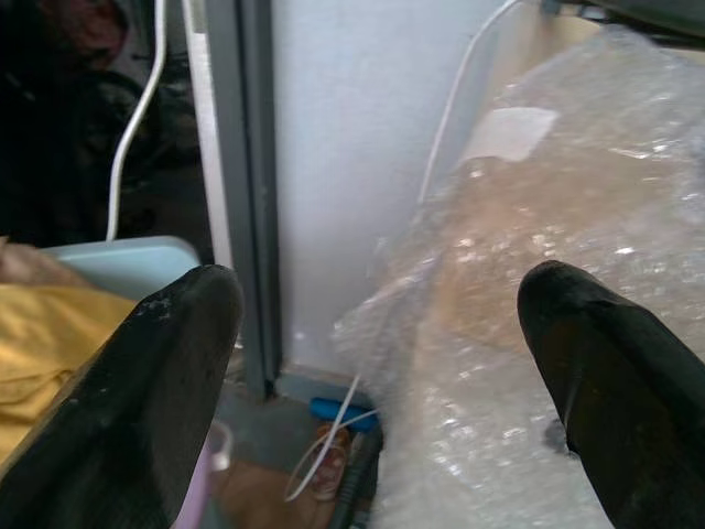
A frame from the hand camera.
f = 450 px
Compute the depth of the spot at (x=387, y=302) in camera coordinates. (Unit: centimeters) Somewhere near 18.6 centimeters.
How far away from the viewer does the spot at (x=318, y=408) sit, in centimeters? Estimated at 94.4 centimeters.
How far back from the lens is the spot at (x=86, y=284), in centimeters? The depth is 43.4 centimeters.
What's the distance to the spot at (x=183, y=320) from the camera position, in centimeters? The spot at (x=183, y=320) sits about 7.1 centimeters away.
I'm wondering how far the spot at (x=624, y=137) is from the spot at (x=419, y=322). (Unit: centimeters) Around 10.4 centimeters.
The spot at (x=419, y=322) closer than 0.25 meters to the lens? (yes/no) yes
